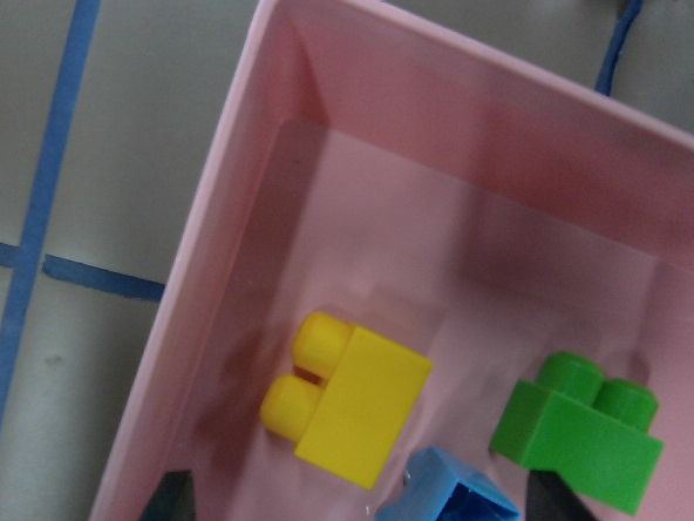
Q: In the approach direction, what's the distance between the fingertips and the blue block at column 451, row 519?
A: 8.0 cm ahead.
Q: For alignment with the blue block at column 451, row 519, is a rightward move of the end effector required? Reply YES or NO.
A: YES
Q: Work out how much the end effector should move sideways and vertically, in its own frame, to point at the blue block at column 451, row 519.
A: You'd move 4.6 cm to the right and 5.9 cm down.
